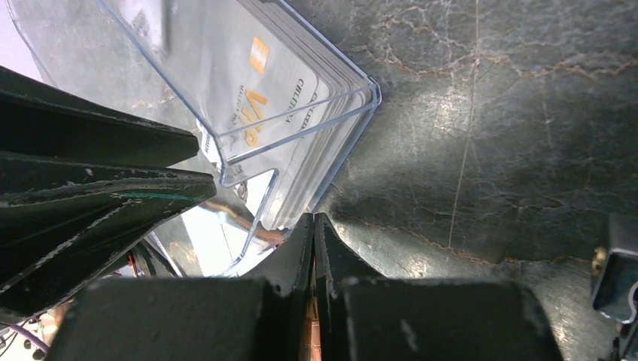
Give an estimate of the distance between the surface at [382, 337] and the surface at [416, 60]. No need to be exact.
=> About 9 cm.
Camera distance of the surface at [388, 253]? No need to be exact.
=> About 14 cm.
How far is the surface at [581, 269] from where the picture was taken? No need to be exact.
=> About 9 cm.
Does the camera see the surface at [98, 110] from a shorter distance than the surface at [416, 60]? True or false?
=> False.
